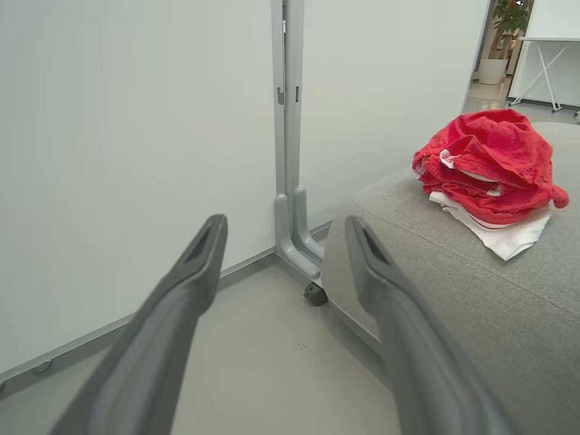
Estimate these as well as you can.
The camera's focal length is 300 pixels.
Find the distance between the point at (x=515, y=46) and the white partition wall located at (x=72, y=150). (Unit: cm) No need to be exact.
I get 519 centimeters.

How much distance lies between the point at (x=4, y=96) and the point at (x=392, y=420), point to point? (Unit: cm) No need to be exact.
75 centimeters

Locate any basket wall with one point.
This photo doesn't show any basket wall.

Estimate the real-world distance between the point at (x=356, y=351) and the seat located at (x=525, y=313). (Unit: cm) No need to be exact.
Around 35 centimeters, point to point.

